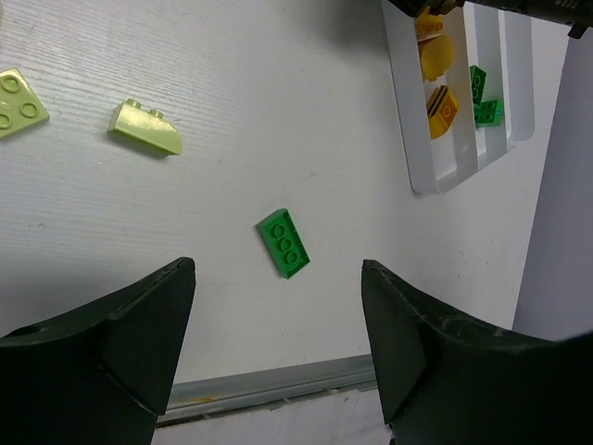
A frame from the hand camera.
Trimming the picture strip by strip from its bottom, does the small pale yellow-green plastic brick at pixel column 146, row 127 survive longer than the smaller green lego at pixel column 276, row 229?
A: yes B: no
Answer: A
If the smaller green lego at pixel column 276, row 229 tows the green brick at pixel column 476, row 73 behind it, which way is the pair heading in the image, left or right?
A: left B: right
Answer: A
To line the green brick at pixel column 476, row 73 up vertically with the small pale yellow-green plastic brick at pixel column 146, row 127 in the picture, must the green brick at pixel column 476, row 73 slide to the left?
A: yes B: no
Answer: A
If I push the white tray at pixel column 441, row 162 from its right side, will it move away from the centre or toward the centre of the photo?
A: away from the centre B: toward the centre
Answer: B
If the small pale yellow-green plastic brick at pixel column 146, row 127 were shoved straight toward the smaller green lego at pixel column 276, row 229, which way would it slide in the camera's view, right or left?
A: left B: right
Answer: B
